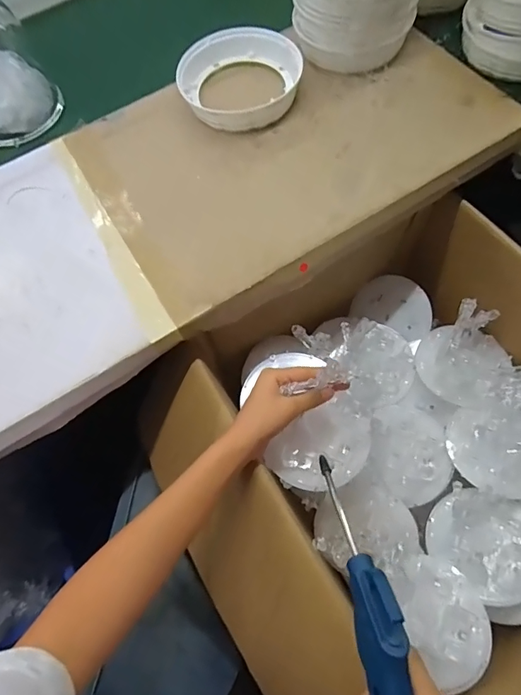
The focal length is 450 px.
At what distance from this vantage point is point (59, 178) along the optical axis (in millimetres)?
555

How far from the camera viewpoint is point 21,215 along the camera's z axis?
0.533 m

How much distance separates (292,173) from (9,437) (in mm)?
414

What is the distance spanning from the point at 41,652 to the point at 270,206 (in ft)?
1.478

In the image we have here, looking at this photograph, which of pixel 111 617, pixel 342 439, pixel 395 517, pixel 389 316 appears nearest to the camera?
pixel 111 617

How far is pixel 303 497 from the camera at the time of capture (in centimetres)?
59.2

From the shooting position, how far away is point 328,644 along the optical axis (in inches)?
16.29

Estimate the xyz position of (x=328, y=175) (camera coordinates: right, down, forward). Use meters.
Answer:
(0.080, -0.200, 0.520)

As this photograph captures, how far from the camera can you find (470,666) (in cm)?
48.0

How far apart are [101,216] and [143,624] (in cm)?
48.2

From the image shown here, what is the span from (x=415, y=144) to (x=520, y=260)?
0.614 ft

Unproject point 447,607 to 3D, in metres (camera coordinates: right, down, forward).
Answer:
(0.213, 0.296, 0.507)

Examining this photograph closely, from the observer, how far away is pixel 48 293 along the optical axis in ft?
1.600

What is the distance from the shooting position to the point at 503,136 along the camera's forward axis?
0.517 meters

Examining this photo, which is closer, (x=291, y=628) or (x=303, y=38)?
(x=291, y=628)

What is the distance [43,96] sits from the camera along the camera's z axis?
0.585 meters

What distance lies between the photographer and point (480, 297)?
61.6 centimetres

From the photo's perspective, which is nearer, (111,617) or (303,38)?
(111,617)

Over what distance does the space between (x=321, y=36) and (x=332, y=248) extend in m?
0.289

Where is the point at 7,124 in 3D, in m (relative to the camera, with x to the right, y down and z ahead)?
(-0.328, -0.289, 0.580)

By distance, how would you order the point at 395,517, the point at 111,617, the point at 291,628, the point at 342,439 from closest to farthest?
1. the point at 111,617
2. the point at 291,628
3. the point at 342,439
4. the point at 395,517

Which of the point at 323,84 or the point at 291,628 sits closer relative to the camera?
the point at 291,628

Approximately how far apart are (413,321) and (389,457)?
21.1cm
